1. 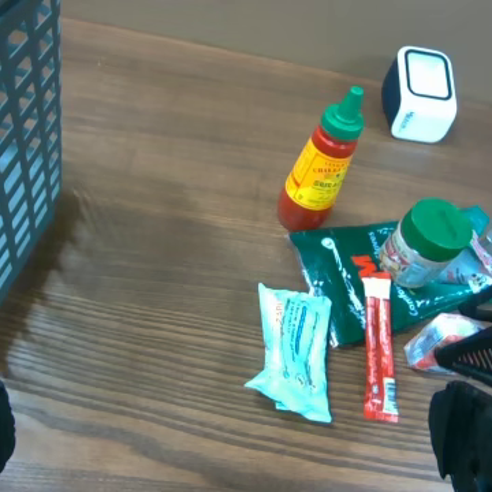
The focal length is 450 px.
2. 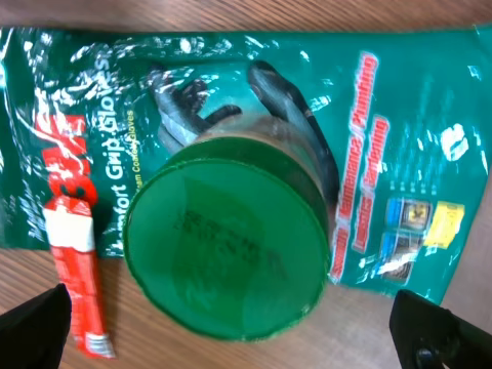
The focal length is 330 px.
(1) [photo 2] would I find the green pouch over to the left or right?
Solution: Left.
